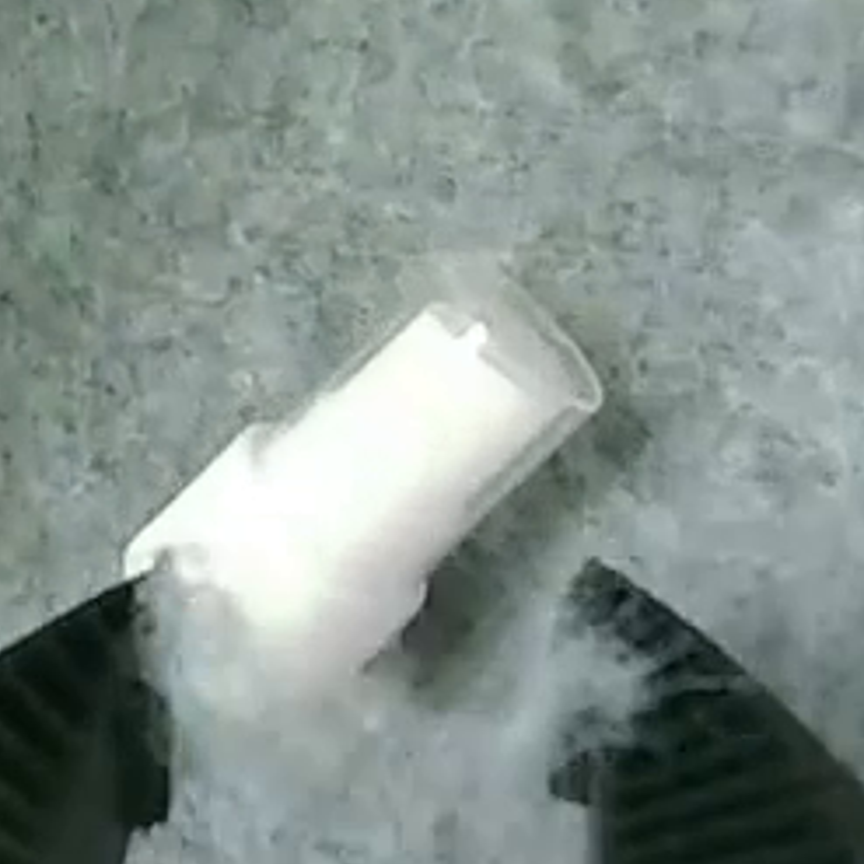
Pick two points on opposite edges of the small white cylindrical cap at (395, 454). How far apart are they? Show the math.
True size ≈ 3.8 cm
Edge pixels: (239, 611), (541, 310)
Size in the image = sqrt((541 - 239)^2 + (611 - 310)^2) = 426 px
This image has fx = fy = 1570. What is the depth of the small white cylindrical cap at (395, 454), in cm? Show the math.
Depth = focal length * true size / size in the image = 1570 * 3.8 / 426 = 14.0 cm
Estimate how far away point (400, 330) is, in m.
0.139
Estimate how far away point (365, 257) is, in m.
0.147
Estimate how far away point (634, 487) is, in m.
0.139
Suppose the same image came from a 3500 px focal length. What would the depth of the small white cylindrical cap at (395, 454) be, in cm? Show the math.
Depth = focal length * true size / size in the image = 3500 * 3.8 / 426 = 31.2 cm
